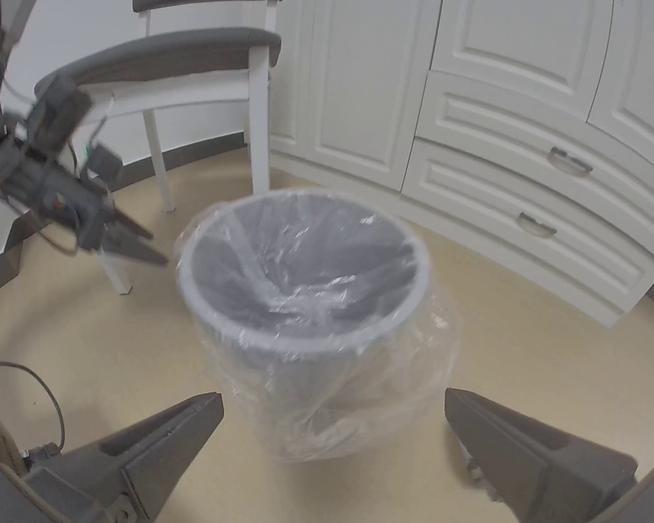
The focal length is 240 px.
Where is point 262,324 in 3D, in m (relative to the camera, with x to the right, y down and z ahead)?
(-0.068, 0.066, 0.248)

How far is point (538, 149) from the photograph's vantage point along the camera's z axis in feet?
1.416

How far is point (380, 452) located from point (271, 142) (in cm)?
109.1

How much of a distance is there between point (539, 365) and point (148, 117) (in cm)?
114.0

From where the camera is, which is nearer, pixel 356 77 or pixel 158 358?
pixel 158 358

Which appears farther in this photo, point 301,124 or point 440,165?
point 301,124

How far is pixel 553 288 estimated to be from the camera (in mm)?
550

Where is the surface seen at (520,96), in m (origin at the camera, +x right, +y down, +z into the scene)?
(0.439, -0.384, 0.403)

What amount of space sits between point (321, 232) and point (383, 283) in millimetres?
109

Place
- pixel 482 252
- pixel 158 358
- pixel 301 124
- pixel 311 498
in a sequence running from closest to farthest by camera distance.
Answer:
pixel 311 498 < pixel 158 358 < pixel 482 252 < pixel 301 124

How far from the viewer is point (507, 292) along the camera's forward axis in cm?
55.2

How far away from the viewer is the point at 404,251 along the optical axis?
0.792 feet

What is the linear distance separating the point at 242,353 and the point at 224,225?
6.11 inches

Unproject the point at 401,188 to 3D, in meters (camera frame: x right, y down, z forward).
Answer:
(0.234, -0.231, 0.740)

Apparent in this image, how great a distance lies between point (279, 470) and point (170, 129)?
1307 millimetres

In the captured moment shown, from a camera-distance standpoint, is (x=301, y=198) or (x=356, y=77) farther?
(x=356, y=77)

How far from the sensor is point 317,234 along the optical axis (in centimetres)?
30.9

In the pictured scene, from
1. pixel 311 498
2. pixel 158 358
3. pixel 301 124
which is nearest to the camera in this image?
pixel 311 498

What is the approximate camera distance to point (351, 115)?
71.2cm

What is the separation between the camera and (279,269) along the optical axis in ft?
0.926

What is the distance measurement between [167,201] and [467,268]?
36.70 inches

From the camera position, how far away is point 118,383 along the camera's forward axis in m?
0.301

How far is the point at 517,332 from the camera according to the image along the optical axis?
45.0cm
